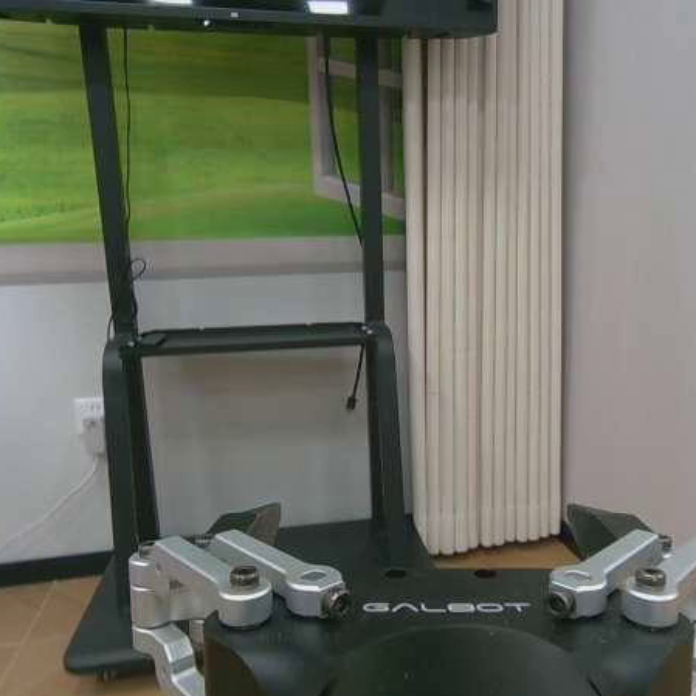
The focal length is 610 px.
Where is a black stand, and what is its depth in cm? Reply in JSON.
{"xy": [101, 650], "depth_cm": 105.4}
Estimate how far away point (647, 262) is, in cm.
116.4
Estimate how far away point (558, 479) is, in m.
1.52
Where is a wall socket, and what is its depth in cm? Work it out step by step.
Location: (90, 433)
Opposite edges: (88, 399), (92, 455)
Span in pixels = √((92 − 88)² + (455 − 399)²) = 56 px
Actual span ≈ 12.6 cm
Depth = focal length × actual span / span in pixels = 610 × 12.6 / 56 = 137.2 cm
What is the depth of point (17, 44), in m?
1.19
